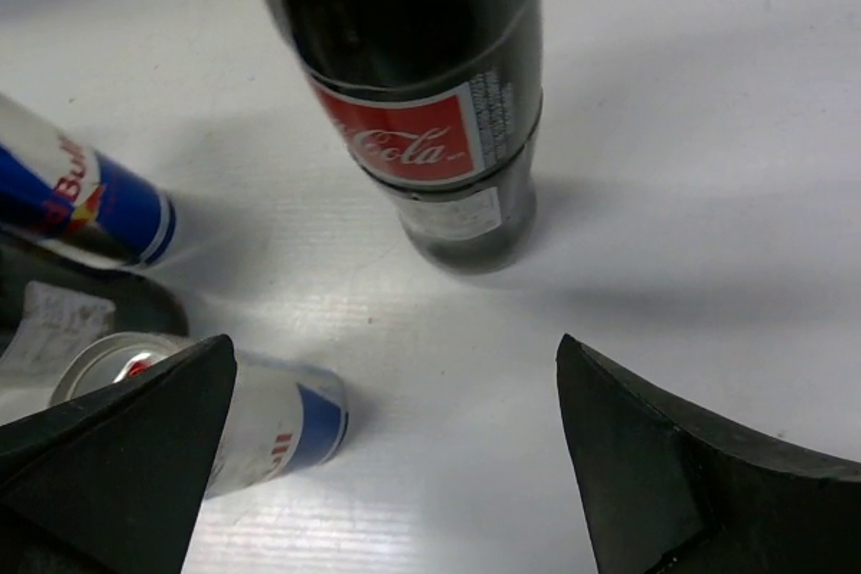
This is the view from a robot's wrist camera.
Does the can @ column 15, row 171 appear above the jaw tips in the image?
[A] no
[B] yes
[B]
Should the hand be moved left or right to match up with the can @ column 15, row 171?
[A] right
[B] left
[B]
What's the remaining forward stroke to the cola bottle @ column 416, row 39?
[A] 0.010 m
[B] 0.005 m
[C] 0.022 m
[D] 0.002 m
[C]
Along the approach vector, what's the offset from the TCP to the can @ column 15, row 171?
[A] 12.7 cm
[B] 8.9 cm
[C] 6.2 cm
[B]
